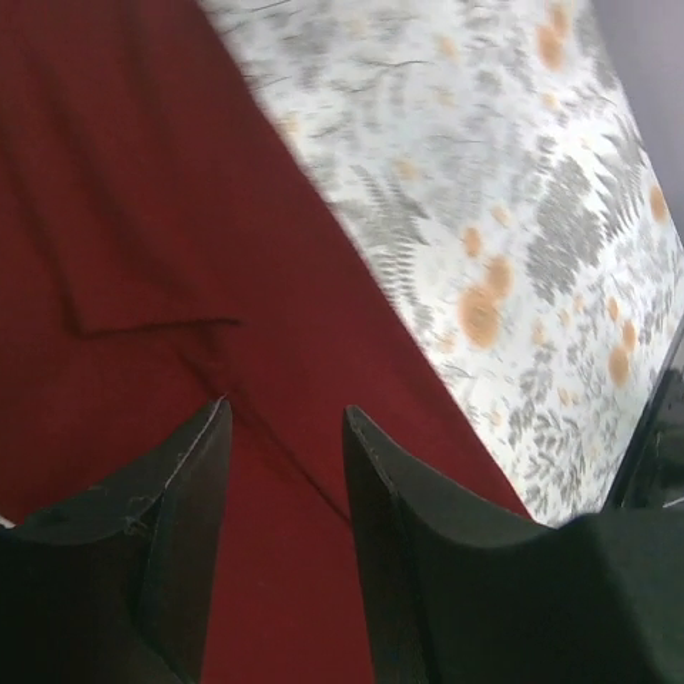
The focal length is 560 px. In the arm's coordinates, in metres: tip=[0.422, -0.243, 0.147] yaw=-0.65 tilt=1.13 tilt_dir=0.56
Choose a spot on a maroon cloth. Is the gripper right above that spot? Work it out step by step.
Maroon cloth: pixel (90, 248)
Going straight down, the gripper lands at: (124, 416)
Offset right in the image ≈ -0.020 m
Offset up in the image ≈ 0.070 m
Image right, in the arm's axes = (cos(yaw), sin(yaw)) = (cos(-0.65), sin(-0.65)) = (0.796, -0.605)
Image up, in the arm's axes = (-sin(yaw), cos(yaw)) = (0.605, 0.796)
Move = offset right × image right + offset up × image up = -0.020 × (0.796, -0.605) + 0.070 × (0.605, 0.796) = (0.026, 0.068) m
Target = tip + move = (0.422, -0.243) + (0.026, 0.068) = (0.448, -0.175) m
Distance to move = √(0.026² + 0.068²) = 0.073 m
Lined up (within 0.02 m)? 0.073 ≥ 0.02, so no
